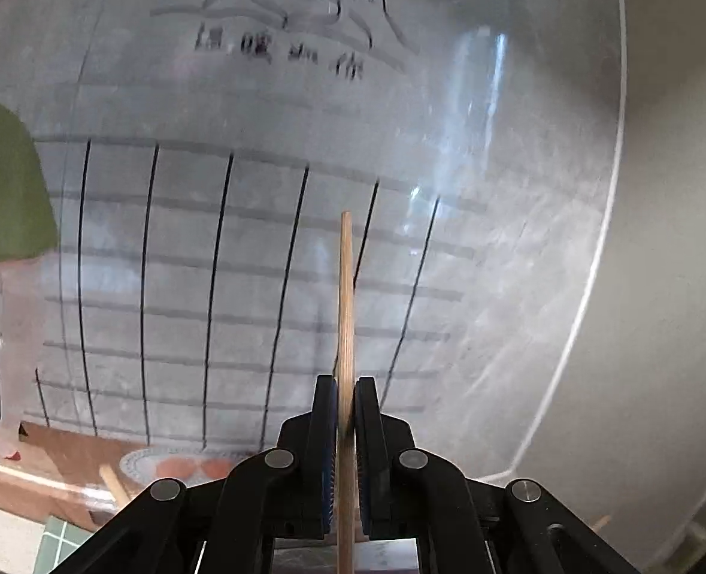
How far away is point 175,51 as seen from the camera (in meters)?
0.146

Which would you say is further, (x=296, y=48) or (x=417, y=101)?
(x=417, y=101)

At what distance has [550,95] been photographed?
0.718 ft

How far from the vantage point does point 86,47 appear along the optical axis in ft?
0.417

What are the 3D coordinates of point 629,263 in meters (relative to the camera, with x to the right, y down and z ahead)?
(0.237, -0.020, 0.250)

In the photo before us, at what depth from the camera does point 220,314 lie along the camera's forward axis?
199mm

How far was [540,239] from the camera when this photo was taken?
0.832 ft

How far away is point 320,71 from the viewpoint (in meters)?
0.173

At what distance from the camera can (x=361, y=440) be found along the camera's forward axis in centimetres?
8.8

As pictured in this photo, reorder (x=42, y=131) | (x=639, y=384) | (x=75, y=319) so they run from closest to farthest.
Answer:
1. (x=42, y=131)
2. (x=75, y=319)
3. (x=639, y=384)

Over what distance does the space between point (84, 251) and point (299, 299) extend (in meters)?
0.128

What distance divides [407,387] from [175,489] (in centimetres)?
20.9

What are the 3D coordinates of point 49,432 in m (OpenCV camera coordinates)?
(-0.217, 0.105, 0.182)

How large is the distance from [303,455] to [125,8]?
0.225 m

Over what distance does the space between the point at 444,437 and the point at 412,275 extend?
15.3 centimetres

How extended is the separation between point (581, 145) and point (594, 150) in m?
0.020

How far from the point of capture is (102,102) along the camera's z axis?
14.2 cm

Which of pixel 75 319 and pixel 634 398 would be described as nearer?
pixel 75 319

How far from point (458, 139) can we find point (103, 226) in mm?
212

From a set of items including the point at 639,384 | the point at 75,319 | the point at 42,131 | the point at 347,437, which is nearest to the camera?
the point at 347,437

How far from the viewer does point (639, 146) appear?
0.234 meters

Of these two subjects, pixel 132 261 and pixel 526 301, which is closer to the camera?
pixel 132 261

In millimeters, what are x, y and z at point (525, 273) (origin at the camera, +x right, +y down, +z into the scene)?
(131, -10, 259)
